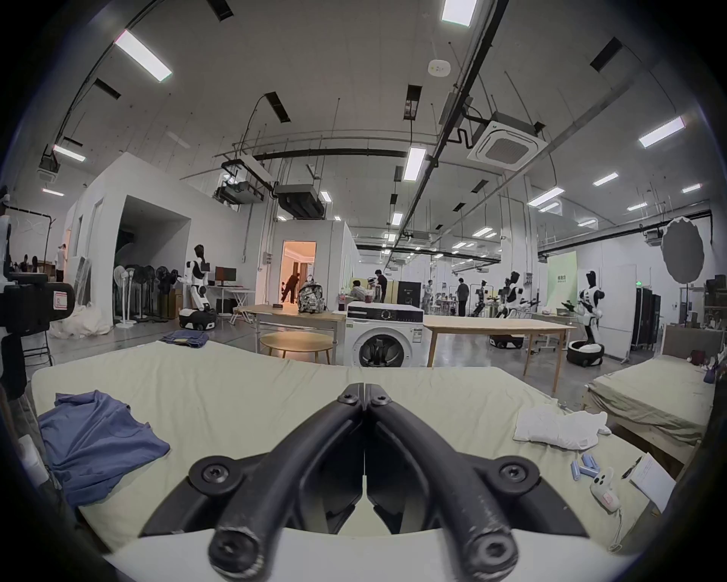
the surface at (389, 364) depth: 1.65 m.
the surface at (186, 317) depth: 2.96 m.
the surface at (347, 274) depth: 7.74 m.
the surface at (244, 241) depth: 5.94 m.
the surface at (398, 221) depth: 7.57 m.
the surface at (351, 216) depth: 8.96 m.
the surface at (376, 240) distance from lens: 8.74 m.
distance between the surface at (186, 317) and the surface at (389, 364): 3.61 m.
